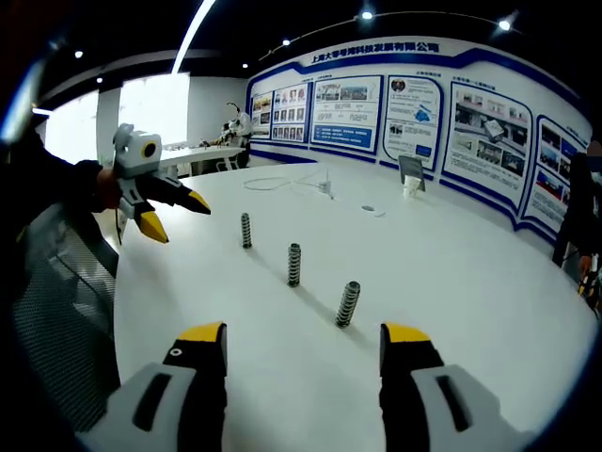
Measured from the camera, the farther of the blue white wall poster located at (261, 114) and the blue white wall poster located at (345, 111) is the blue white wall poster located at (261, 114).
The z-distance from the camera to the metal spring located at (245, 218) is 0.299m.
